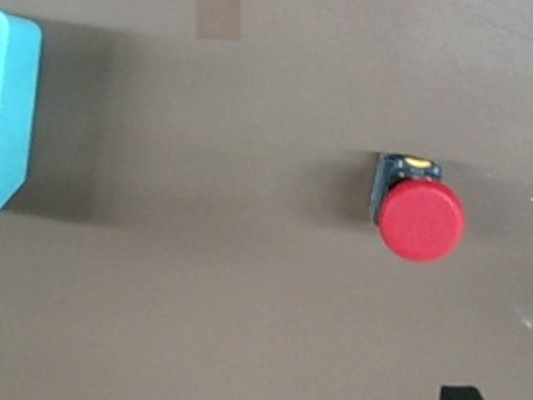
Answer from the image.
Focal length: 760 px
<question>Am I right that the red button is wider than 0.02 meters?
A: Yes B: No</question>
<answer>A: Yes</answer>
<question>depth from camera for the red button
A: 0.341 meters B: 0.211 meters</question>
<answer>A: 0.341 meters</answer>
